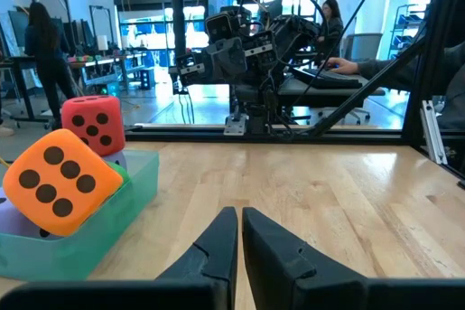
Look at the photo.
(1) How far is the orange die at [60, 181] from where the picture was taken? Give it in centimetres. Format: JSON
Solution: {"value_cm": 27.6}
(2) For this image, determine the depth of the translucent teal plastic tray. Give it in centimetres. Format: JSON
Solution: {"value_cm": 29.8}
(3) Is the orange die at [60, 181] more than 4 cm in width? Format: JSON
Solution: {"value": true}
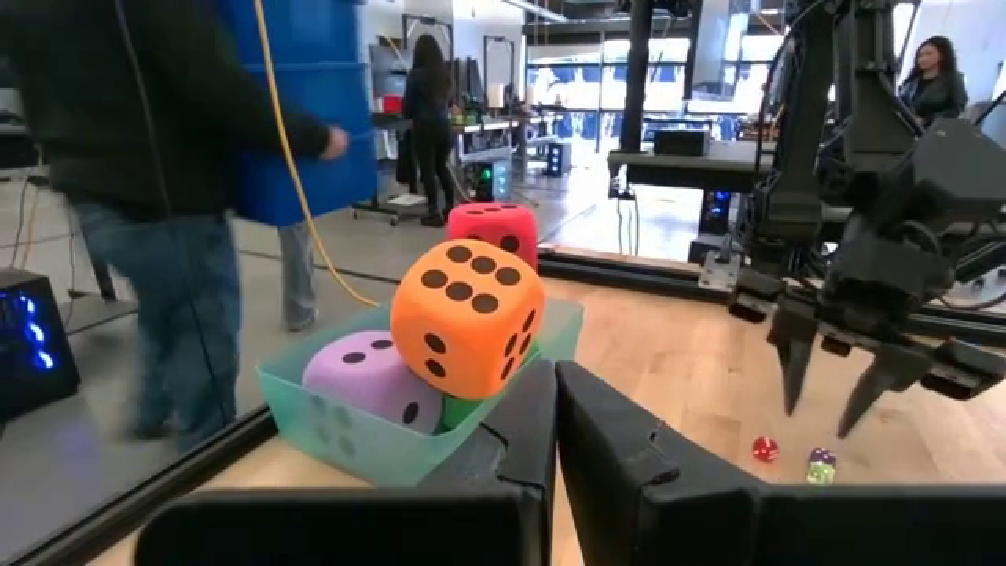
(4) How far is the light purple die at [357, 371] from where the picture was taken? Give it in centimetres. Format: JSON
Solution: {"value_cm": 36.1}
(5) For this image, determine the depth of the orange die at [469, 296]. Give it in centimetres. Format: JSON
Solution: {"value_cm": 31.2}
